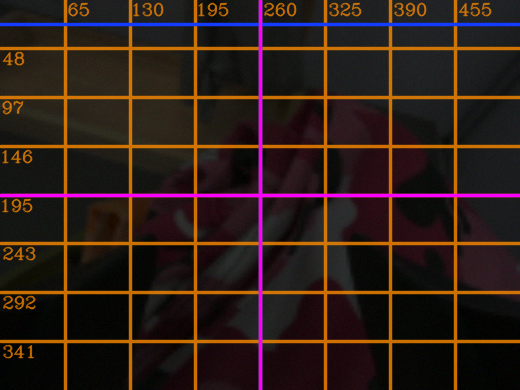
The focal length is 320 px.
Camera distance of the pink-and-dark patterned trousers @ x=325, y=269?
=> The camera is 178 millimetres from the pink-and-dark patterned trousers @ x=325, y=269.
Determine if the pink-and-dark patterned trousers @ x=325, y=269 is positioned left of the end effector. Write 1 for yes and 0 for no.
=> 0
